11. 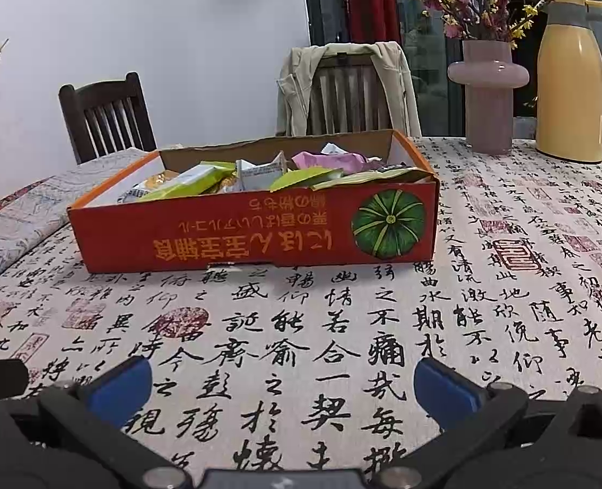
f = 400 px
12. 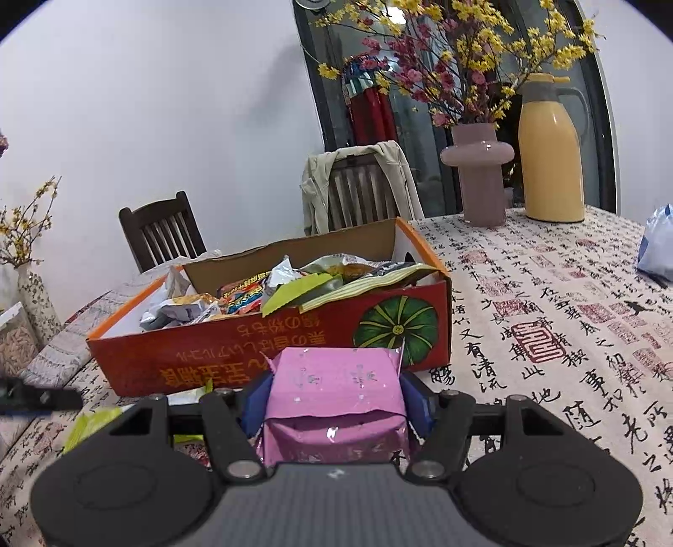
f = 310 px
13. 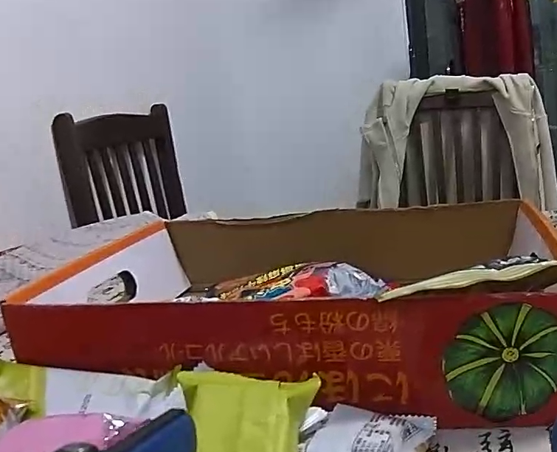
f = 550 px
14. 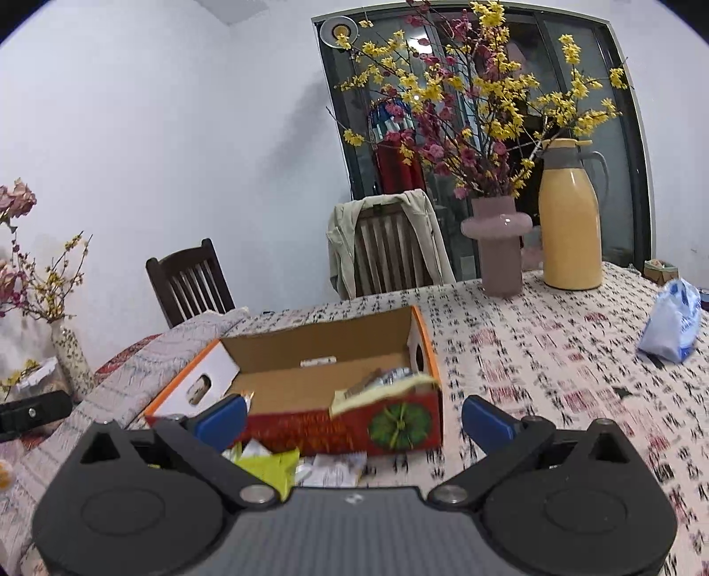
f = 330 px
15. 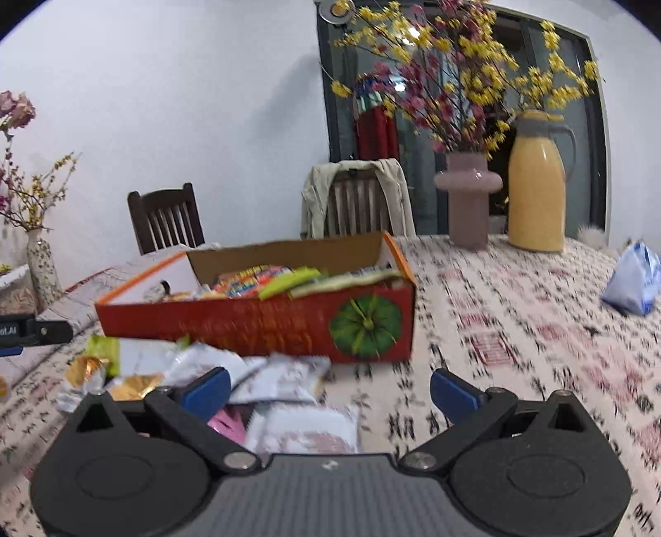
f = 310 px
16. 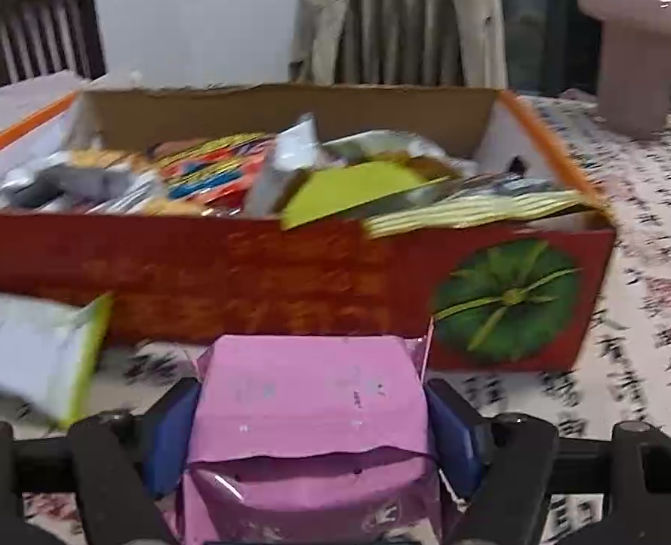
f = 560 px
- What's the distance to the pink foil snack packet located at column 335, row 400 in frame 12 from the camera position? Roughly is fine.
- That's 11 cm.
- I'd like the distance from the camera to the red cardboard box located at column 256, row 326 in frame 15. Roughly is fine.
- Estimated at 25 cm.
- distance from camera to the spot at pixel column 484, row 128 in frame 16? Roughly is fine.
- Approximately 40 cm.
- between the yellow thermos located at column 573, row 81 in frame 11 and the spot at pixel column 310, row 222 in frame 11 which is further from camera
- The yellow thermos located at column 573, row 81 in frame 11 is the farther one.
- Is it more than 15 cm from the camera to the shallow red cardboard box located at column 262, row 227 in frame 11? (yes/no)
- yes
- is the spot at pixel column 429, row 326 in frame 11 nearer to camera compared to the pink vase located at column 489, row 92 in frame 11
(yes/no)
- yes
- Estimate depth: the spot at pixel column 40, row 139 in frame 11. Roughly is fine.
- I'd say 88 cm.
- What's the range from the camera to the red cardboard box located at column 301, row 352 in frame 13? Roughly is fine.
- Roughly 25 cm from the viewpoint.
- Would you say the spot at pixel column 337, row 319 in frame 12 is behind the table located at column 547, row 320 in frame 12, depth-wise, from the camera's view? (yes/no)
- no
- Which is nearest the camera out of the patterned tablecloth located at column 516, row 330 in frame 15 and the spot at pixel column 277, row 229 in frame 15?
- The patterned tablecloth located at column 516, row 330 in frame 15 is the nearer one.
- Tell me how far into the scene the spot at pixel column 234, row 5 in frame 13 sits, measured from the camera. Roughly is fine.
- Depth: 189 cm.
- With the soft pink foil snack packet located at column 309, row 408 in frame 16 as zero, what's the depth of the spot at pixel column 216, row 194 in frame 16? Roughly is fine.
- The spot at pixel column 216, row 194 in frame 16 sits 21 cm further back.
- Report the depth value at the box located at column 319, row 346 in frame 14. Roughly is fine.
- The box located at column 319, row 346 in frame 14 sits about 51 cm away.
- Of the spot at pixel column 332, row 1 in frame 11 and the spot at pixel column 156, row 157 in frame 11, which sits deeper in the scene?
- My answer is the spot at pixel column 332, row 1 in frame 11.
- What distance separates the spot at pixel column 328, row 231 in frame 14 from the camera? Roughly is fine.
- The spot at pixel column 328, row 231 in frame 14 sits about 153 cm away.
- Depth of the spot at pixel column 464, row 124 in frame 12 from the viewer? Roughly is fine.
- Looks like 49 cm.
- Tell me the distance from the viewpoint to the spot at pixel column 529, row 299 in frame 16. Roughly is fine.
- It's roughly 21 cm from the lens.
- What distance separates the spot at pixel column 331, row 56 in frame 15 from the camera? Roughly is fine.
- It's roughly 170 cm from the lens.
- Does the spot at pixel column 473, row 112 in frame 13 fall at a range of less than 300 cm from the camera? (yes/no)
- yes
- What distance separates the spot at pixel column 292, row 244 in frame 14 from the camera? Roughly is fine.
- About 200 cm.
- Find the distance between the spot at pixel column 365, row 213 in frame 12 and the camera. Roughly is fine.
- Roughly 141 cm.
